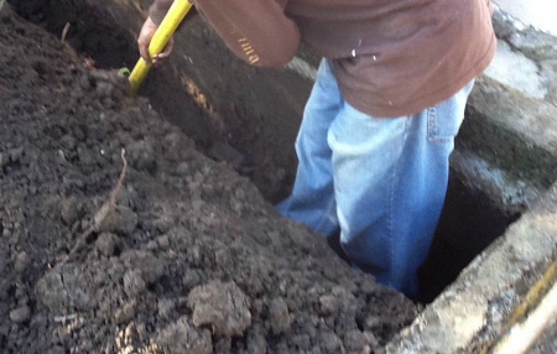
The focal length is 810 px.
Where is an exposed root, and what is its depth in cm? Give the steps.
Location: (99, 214)
Opposite edges: (64, 263), (125, 151)
Span in the image = √((125 - 64)² + (263 - 151)²) = 128 px
Actual span ≈ 33.4 cm
Distance from the camera = focal length · actual span / span in the image = 810 · 33.4 / 128 = 211.4 cm
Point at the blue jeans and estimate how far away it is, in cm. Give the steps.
Location: (373, 178)
Opposite edges: (326, 60), (405, 292)
Span in the image = √((405 - 326)² + (292 - 60)²) = 245 px
Actual span ≈ 73.4 cm
Distance from the camera = focal length · actual span / span in the image = 810 · 73.4 / 245 = 242.7 cm
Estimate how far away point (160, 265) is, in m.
2.08
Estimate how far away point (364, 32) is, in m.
2.07
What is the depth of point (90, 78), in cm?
282.4
